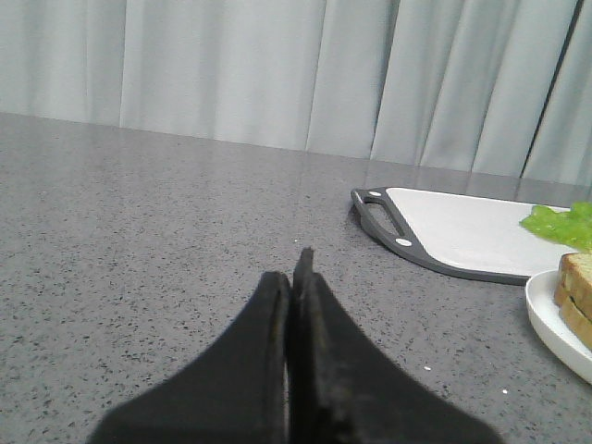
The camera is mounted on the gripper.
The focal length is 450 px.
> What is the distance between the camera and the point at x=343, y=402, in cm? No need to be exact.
6
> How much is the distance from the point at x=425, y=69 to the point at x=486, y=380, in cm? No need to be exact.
59
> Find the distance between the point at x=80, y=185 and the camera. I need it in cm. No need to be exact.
49
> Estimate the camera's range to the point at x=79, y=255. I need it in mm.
344
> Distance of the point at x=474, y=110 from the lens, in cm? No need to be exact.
79
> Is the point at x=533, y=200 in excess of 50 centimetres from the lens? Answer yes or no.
yes
